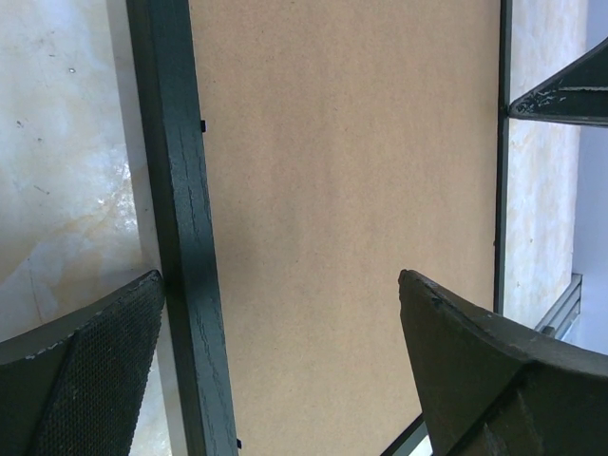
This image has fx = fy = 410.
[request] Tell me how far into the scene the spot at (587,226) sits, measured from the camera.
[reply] around 73.0 centimeters
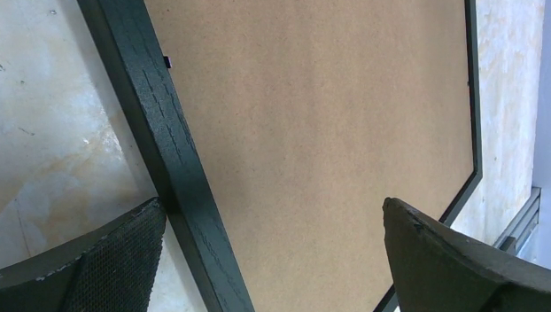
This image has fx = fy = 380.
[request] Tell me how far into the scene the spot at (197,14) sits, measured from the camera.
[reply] around 15.2 centimeters
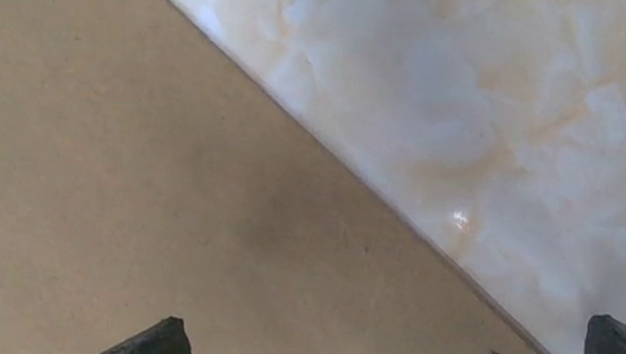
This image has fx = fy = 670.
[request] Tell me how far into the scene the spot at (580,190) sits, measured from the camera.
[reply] around 13.7 centimeters
